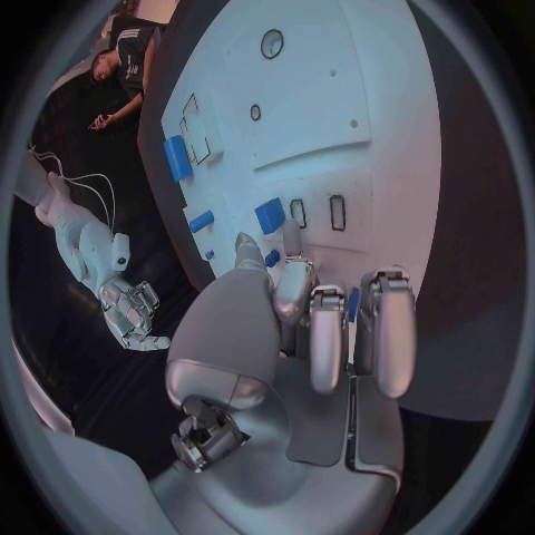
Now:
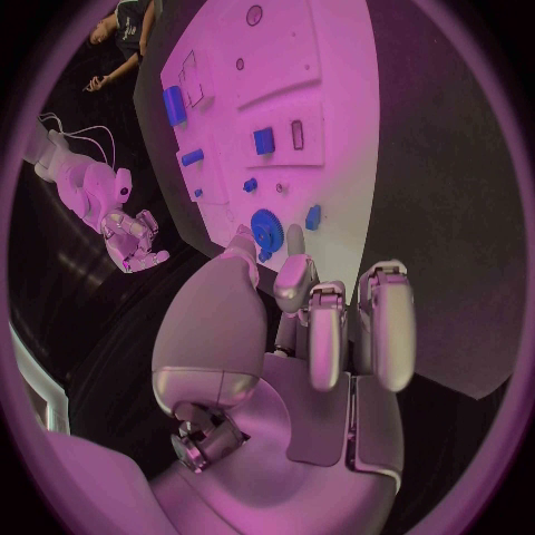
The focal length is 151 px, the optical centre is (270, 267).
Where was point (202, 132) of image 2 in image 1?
[211, 190]
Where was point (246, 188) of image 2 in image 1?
[269, 266]
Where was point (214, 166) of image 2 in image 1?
[227, 233]
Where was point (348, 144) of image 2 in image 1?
[399, 226]
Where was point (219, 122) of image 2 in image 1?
[230, 182]
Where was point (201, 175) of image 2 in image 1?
[211, 237]
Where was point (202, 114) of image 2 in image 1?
[209, 171]
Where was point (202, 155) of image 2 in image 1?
[212, 218]
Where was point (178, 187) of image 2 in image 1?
[187, 241]
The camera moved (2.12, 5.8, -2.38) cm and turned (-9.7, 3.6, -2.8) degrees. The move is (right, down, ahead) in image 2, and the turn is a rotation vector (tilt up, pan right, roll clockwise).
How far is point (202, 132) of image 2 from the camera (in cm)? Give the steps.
Match in image 1: (211, 190)
Lens distortion: too large to triangulate
Depth ≈ 20.9 cm
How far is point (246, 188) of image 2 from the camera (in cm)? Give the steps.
Match in image 1: (269, 266)
Lens distortion: too large to triangulate
Depth ≈ 20.4 cm
